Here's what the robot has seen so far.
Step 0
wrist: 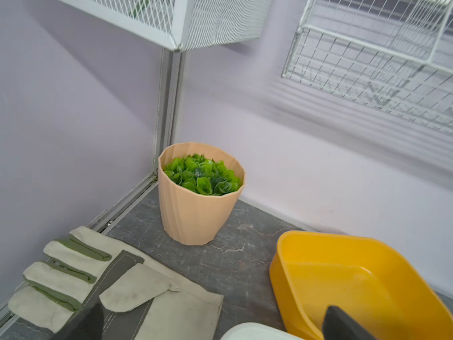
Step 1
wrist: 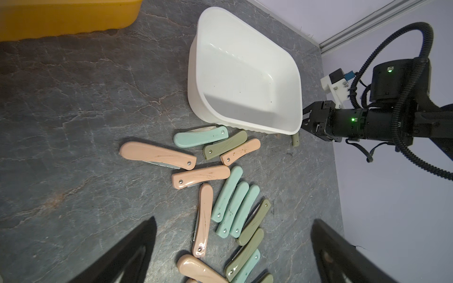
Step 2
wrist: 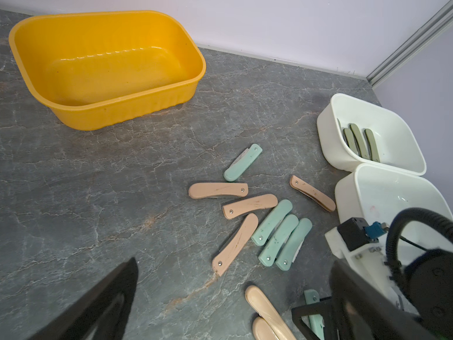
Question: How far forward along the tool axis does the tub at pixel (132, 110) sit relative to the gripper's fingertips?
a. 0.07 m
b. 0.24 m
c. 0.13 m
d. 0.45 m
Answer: b. 0.24 m

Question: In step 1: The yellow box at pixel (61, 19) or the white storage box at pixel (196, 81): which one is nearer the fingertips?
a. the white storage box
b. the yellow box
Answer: a. the white storage box

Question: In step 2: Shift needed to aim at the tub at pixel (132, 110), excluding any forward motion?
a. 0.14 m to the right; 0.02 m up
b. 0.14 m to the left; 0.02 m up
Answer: b. 0.14 m to the left; 0.02 m up

